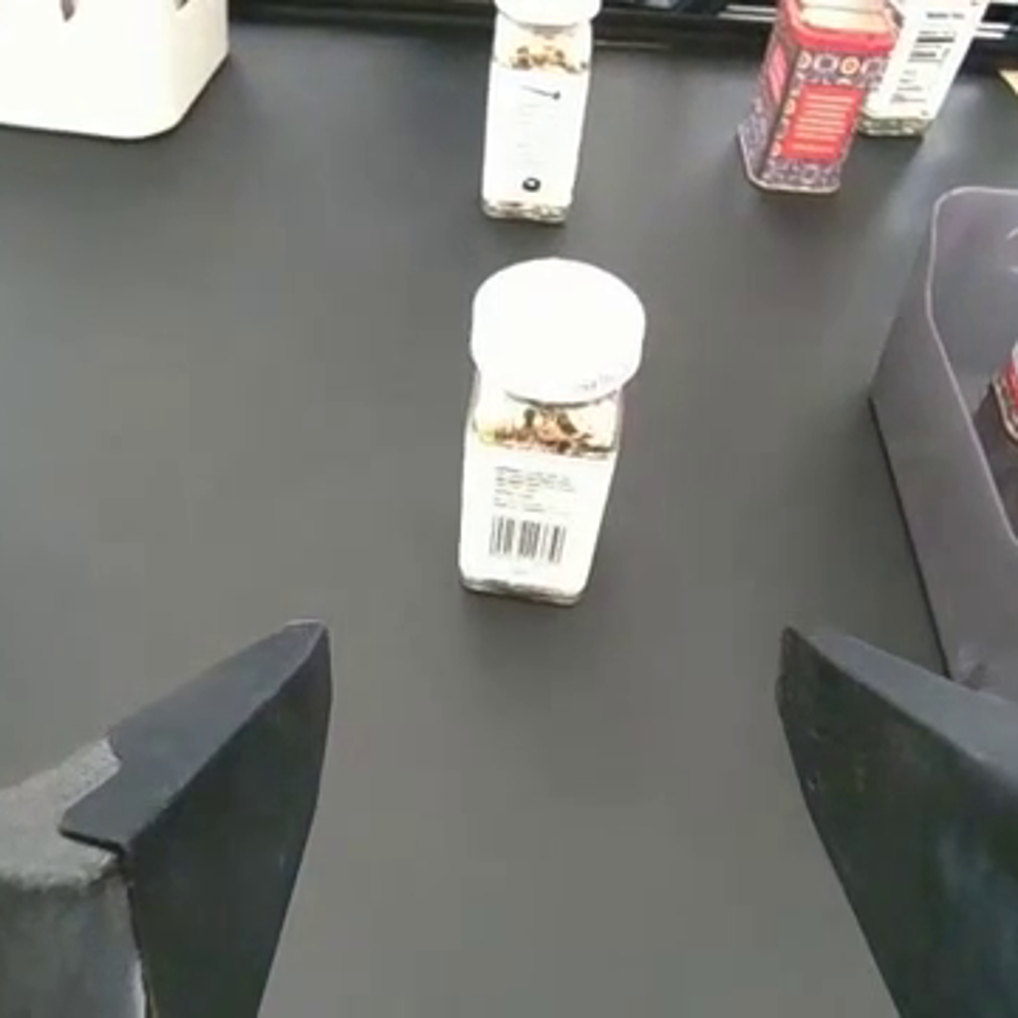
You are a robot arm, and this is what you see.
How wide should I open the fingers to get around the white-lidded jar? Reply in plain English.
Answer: The estimated width of the white-lidded jar is 4.1 cm.
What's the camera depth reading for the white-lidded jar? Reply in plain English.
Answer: In camera coordinates, the white-lidded jar has a depth of 24.5 cm.
